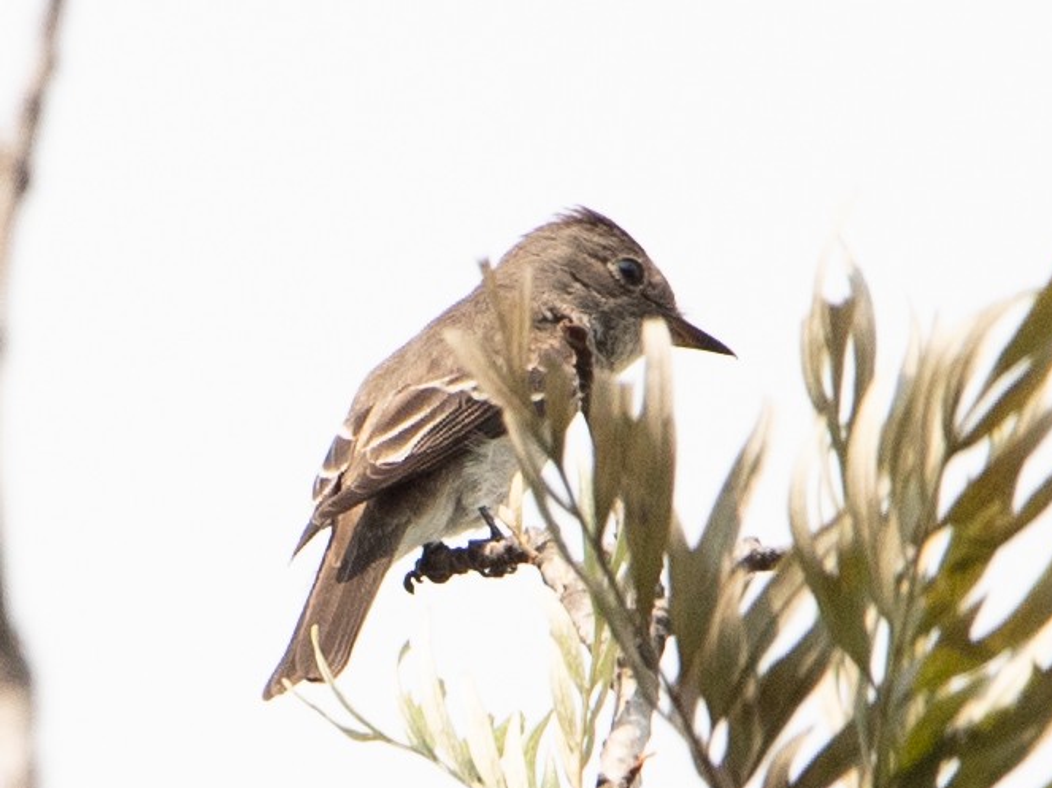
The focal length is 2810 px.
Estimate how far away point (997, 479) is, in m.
0.330
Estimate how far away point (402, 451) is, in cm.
70.5
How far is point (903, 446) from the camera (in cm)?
32.8
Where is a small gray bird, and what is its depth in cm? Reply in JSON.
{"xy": [454, 428], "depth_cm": 71.2}
